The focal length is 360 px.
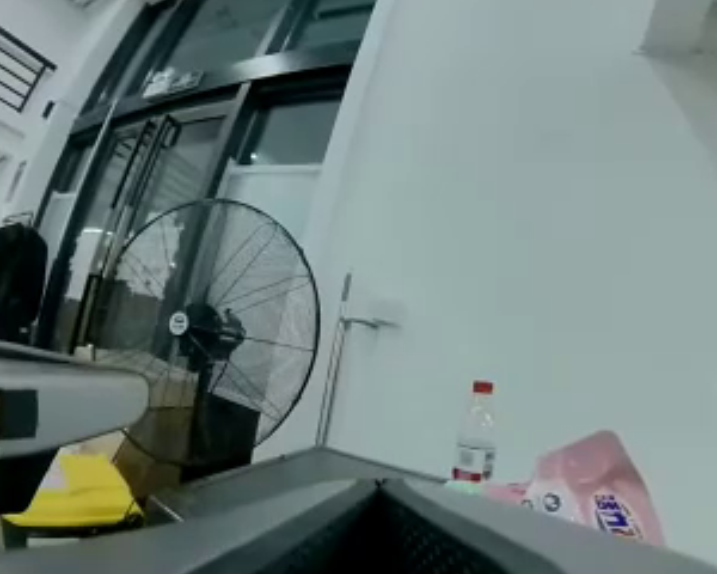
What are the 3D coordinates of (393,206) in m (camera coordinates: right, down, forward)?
(0.117, -0.278, 1.228)

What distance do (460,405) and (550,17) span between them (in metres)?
1.562

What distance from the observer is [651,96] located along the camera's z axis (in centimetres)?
96.9

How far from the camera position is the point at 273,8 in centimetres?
256.9

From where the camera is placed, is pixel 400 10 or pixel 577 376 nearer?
pixel 577 376

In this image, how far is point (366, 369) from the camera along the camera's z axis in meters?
1.120

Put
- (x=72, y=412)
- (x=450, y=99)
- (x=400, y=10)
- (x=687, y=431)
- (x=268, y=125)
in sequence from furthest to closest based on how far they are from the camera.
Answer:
(x=268, y=125), (x=400, y=10), (x=450, y=99), (x=687, y=431), (x=72, y=412)

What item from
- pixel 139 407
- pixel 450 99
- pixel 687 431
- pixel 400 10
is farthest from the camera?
pixel 400 10

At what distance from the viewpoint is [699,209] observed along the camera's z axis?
0.842 metres

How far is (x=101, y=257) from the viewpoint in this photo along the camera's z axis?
7.510 feet

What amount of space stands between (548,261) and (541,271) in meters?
0.038

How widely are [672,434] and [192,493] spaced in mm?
1150

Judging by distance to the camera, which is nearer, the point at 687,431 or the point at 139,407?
the point at 139,407

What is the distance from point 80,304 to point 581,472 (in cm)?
291.1

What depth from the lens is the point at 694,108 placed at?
0.899 m

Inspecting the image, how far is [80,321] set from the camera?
7.181ft

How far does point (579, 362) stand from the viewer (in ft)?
2.936

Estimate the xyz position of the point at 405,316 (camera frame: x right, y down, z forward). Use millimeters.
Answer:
(146, 93, 1119)

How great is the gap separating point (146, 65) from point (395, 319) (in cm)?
361.2

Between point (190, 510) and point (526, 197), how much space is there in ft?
3.798

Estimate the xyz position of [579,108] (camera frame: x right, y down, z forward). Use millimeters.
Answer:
(756, -634, 1060)

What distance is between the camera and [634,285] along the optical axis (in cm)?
88.1

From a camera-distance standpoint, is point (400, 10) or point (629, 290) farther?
point (400, 10)
